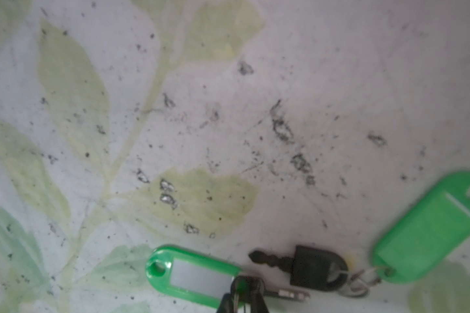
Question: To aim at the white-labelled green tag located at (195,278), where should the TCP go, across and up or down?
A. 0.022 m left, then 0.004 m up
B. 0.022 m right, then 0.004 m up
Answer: A

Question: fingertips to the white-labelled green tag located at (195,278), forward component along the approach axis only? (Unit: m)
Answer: 0.008 m.

